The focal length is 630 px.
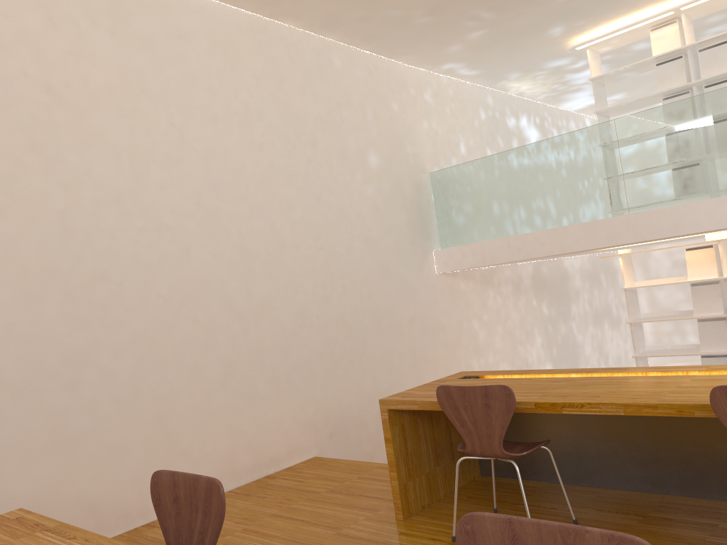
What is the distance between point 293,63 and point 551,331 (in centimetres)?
458

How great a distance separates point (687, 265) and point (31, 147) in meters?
5.35

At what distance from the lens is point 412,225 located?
5900 mm

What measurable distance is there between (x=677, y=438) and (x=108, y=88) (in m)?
3.68

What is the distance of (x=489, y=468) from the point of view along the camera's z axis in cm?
362

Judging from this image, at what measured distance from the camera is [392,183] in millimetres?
5761

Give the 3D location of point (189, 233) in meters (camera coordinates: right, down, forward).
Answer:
(-1.14, -0.25, 4.12)

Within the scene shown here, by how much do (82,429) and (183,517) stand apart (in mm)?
1921

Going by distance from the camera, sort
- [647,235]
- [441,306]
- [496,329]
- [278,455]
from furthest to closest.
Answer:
[496,329] > [441,306] > [647,235] > [278,455]

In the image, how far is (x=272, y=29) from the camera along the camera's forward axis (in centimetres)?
491

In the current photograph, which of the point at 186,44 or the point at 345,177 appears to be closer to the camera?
the point at 186,44

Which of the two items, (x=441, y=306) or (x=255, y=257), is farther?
(x=441, y=306)

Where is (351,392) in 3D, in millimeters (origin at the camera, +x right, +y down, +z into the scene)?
(-94, 957, 5034)

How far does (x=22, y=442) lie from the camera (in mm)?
3238

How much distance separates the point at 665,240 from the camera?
628 cm

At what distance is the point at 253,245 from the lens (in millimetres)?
4498

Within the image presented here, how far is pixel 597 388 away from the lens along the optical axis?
8.78ft

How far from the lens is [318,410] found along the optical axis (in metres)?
4.75

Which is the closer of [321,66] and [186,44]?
[186,44]

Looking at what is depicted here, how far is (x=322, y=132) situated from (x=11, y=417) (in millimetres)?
3092

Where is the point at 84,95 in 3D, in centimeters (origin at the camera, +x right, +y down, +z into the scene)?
(-165, -105, 372)

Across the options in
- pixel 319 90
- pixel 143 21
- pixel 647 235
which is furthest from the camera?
pixel 319 90

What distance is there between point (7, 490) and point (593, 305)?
24.5 feet
